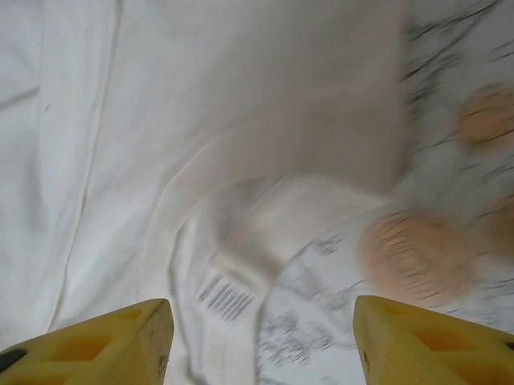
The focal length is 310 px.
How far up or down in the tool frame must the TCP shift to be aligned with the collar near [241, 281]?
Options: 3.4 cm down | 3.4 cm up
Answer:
3.4 cm down
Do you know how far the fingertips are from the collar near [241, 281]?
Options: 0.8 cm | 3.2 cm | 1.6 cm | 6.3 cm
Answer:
6.3 cm
